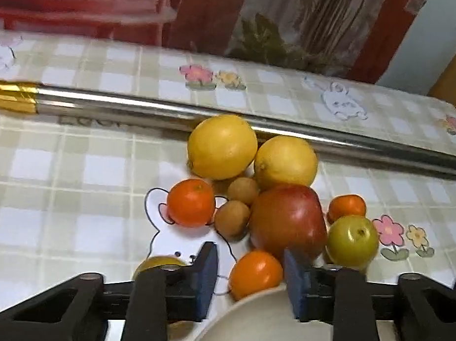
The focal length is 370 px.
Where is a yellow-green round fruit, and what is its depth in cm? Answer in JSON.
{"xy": [222, 147], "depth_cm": 30.0}
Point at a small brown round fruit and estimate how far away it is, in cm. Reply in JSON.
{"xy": [230, 221], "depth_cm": 28.4}
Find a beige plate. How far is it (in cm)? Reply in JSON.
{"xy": [260, 325], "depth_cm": 24.0}
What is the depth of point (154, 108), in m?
0.330
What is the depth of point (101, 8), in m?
0.545
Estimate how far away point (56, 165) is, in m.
0.281
